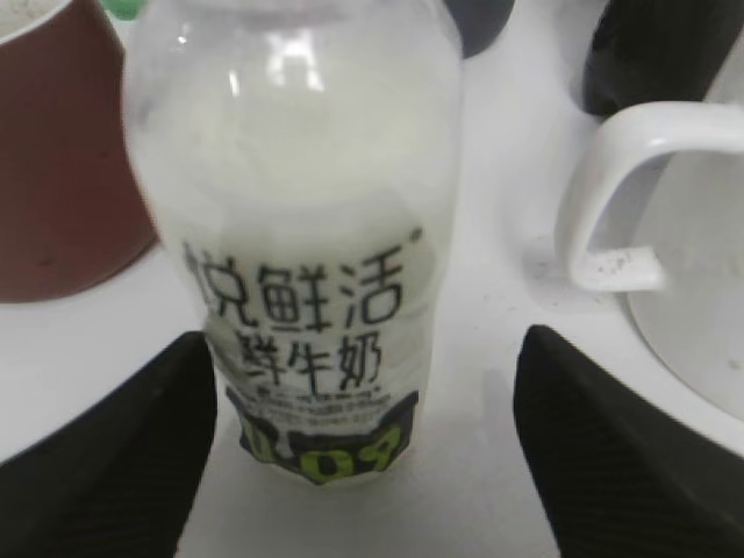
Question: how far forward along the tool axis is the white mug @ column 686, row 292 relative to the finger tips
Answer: Something like 43 mm.

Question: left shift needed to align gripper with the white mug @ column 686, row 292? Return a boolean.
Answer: False

